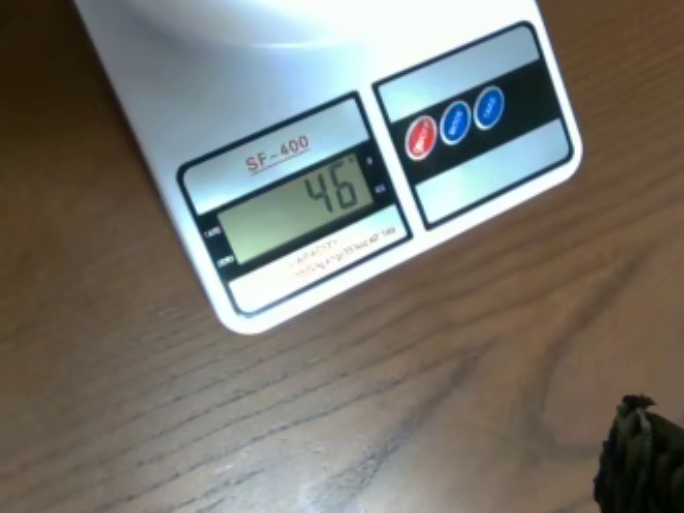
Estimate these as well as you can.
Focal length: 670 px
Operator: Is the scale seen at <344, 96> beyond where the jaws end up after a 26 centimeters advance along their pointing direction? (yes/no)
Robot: No.
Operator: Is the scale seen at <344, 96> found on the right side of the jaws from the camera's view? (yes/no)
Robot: Yes.
